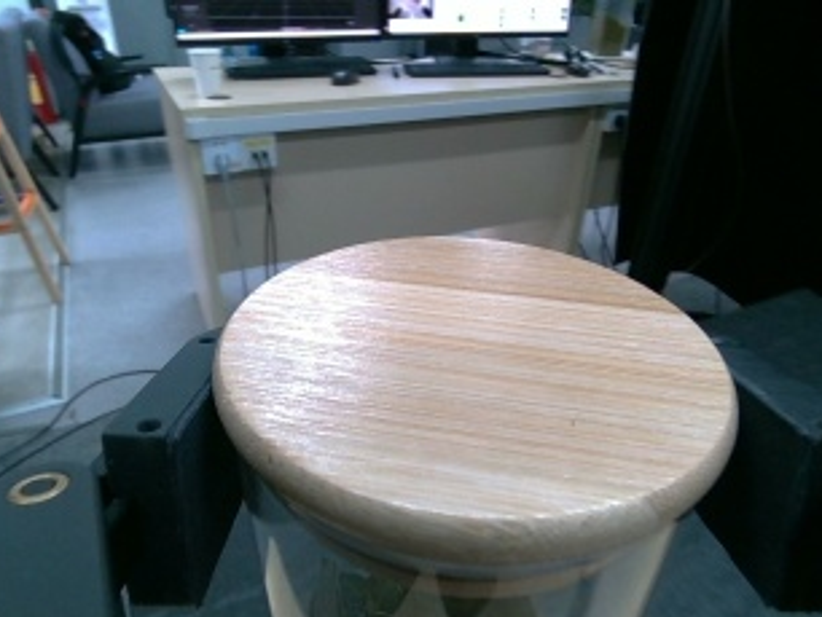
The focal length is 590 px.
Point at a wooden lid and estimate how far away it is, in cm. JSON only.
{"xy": [476, 401], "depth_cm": 7.0}
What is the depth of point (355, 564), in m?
0.064
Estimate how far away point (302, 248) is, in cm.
151.5
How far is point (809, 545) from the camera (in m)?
0.071
